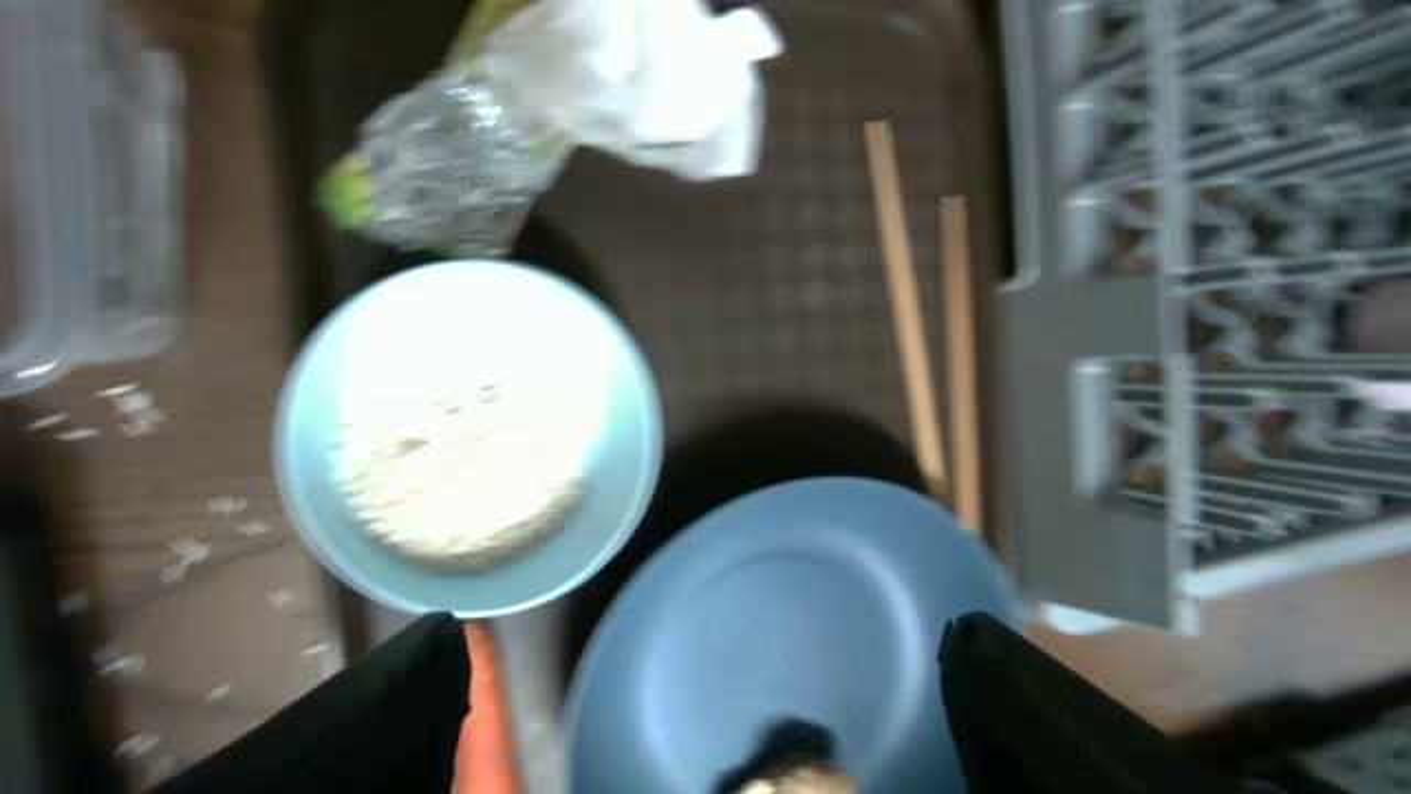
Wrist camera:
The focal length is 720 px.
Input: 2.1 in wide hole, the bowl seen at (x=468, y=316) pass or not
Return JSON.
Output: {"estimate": false}
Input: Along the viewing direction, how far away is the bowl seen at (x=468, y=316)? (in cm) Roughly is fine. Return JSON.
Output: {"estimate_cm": 25}
